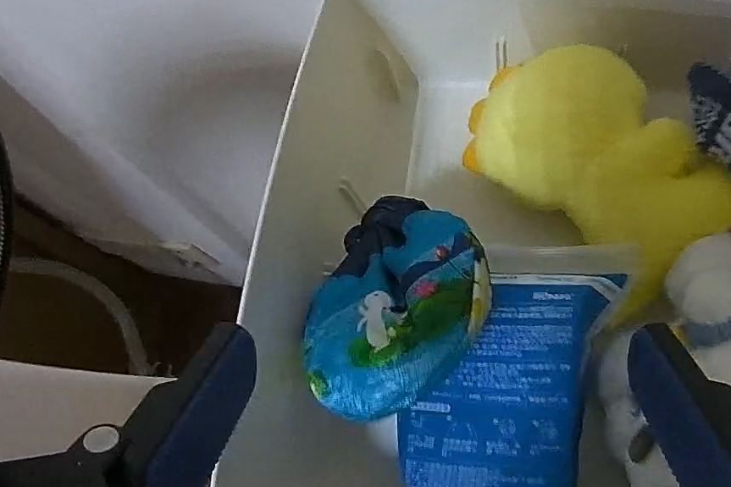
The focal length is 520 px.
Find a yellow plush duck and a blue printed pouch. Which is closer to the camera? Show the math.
Yellow plush duck: pixel (587, 147), depth ≈ 17.6 cm
Blue printed pouch: pixel (394, 325), depth ≈ 13.5 cm
Comparison: 13.5 < 17.6
Answer: blue printed pouch
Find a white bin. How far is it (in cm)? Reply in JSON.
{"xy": [275, 266], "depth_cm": 14.7}
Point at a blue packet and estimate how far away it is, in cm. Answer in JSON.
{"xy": [494, 410], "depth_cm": 14.8}
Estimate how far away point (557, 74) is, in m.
0.19
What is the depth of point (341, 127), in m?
0.18
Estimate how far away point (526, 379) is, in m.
0.15
